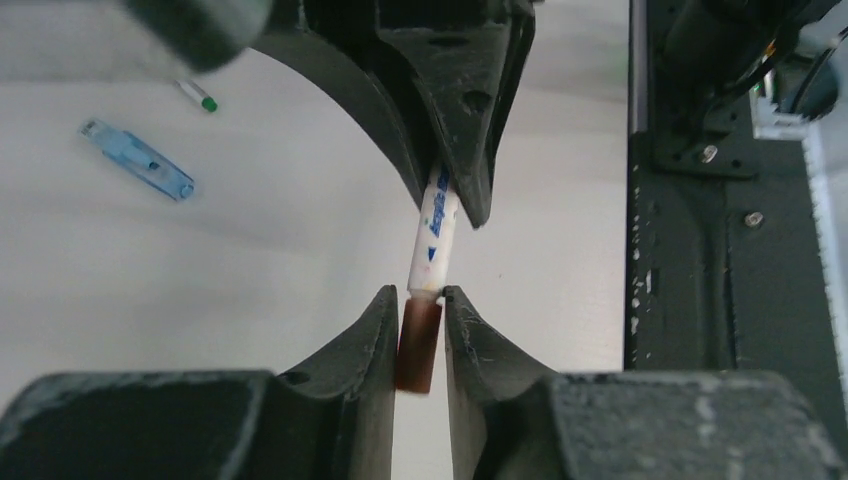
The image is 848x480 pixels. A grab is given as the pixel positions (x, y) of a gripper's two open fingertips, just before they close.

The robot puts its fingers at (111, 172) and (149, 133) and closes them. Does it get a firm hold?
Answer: Yes

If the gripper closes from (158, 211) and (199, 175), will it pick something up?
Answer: No

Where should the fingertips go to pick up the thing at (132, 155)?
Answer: [[120, 183], [162, 139]]

